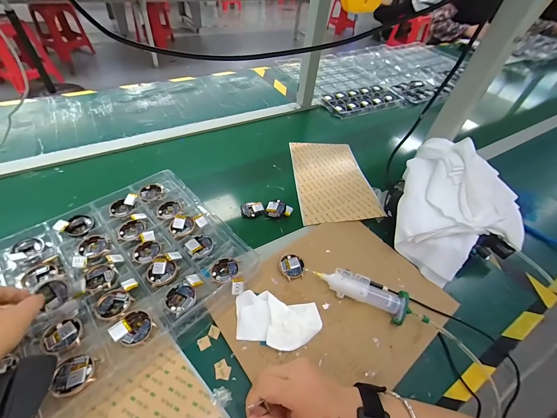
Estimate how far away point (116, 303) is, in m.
0.366
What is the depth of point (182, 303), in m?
0.374
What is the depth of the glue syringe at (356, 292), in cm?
41.5
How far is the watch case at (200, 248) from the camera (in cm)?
44.3
